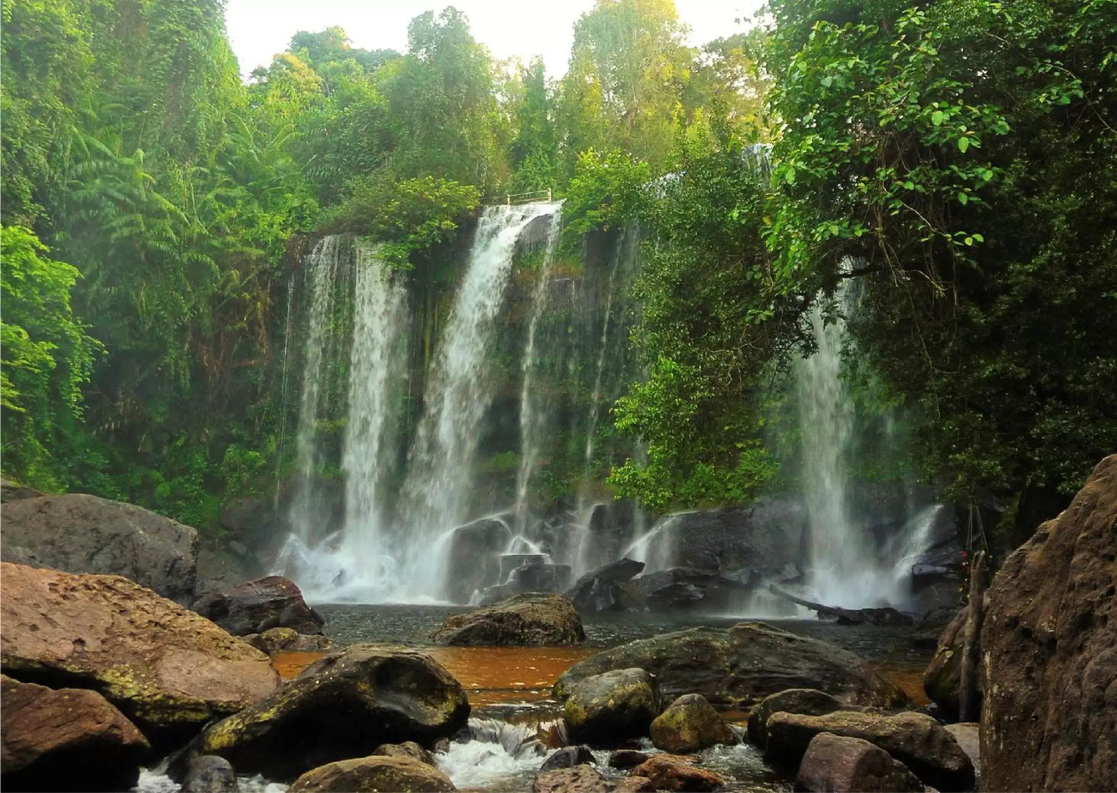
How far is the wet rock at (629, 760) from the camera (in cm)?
697.3
